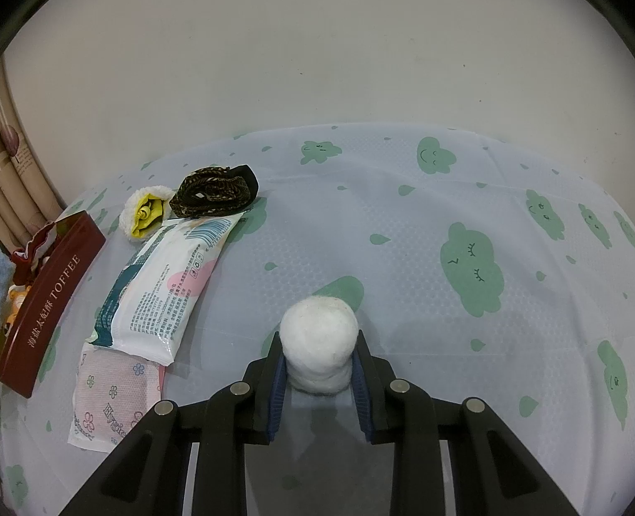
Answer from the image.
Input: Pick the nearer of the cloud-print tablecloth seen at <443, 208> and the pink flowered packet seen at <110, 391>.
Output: pink flowered packet
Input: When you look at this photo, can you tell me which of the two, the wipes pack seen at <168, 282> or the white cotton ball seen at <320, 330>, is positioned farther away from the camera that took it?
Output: wipes pack
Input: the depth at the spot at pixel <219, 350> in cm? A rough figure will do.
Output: 13
